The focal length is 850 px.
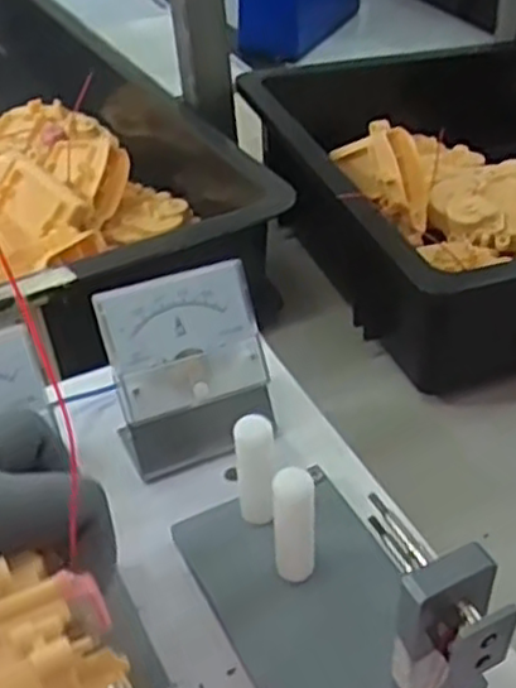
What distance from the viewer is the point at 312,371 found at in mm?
539

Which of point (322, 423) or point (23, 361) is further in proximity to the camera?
point (322, 423)

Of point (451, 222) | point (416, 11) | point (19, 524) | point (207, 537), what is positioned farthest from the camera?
point (416, 11)

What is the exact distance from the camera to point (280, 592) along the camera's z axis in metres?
0.324

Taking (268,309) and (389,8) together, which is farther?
(389,8)

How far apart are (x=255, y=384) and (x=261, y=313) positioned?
202 mm

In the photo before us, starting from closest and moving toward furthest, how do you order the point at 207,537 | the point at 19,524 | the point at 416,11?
the point at 19,524 < the point at 207,537 < the point at 416,11

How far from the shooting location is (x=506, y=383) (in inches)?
19.67

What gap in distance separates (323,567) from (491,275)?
0.287 meters

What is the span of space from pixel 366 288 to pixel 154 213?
166mm

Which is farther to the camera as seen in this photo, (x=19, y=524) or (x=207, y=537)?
(x=207, y=537)

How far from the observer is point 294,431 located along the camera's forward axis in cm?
39.6

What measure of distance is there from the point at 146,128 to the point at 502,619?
1.851ft

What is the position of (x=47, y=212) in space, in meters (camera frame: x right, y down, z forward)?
(-0.134, -0.083, 0.565)

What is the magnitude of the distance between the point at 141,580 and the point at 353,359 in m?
0.244

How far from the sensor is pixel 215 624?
0.320 metres

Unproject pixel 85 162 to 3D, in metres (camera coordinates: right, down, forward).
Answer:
(-0.117, -0.123, 0.600)

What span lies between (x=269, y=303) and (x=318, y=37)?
50.2 cm

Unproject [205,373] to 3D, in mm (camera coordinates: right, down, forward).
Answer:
(-23, 13, 371)

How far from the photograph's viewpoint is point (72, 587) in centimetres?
24.2

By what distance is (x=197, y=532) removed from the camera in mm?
346

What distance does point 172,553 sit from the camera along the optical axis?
13.60 inches

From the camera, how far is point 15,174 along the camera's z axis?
1.864 ft
